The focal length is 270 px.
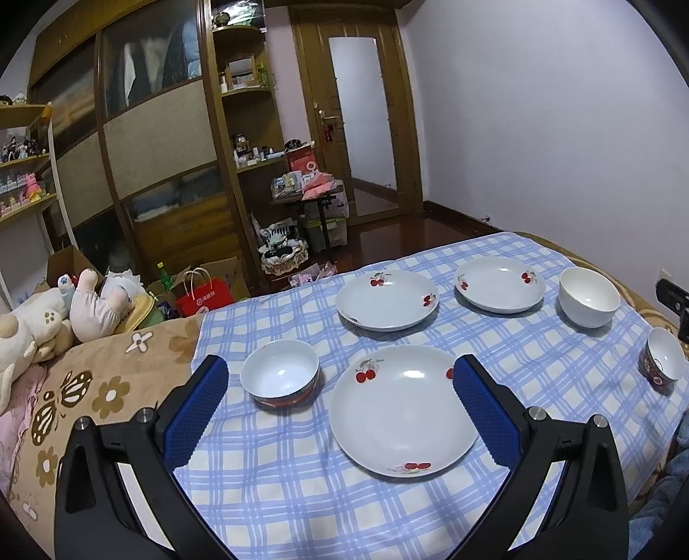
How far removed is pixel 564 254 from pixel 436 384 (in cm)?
56.3

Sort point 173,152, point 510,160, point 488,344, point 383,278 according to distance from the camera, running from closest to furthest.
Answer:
point 488,344 < point 383,278 < point 173,152 < point 510,160

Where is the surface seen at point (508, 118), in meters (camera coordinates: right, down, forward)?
(1.010, -0.978, 1.144)

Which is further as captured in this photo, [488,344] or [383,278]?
[383,278]

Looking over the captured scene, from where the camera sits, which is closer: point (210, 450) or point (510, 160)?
point (210, 450)

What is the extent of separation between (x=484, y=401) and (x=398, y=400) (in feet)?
0.87

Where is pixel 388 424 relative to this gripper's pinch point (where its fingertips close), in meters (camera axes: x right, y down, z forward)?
(0.057, 0.141, 0.156)

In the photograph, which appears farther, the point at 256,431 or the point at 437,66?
the point at 437,66

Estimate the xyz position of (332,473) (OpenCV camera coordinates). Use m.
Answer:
(-0.011, 0.216, 0.241)

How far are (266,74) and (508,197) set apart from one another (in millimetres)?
1694

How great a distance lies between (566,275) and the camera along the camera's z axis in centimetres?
36.3

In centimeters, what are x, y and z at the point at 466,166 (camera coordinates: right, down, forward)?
(92.6, -84.6, 168.5)

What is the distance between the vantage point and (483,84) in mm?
1182

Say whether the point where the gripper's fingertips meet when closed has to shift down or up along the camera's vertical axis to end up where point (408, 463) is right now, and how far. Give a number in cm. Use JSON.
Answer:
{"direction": "down", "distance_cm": 16.5}

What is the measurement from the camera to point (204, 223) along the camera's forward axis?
1357 millimetres

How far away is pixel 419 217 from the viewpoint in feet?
7.46

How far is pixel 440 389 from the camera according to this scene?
1.031ft

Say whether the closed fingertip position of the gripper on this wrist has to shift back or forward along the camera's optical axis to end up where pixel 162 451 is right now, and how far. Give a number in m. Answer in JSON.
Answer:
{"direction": "back", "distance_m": 0.079}

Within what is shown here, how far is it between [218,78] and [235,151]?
17.34 inches

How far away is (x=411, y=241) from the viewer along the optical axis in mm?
1873

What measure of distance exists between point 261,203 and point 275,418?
1.47 m

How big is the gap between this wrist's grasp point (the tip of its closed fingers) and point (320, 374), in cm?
27.4

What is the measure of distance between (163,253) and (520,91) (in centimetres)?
232.7

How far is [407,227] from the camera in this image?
2.10m

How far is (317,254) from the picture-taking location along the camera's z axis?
1770 millimetres

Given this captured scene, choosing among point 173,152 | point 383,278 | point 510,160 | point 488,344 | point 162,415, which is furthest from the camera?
point 510,160

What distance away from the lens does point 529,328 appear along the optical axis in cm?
34.6
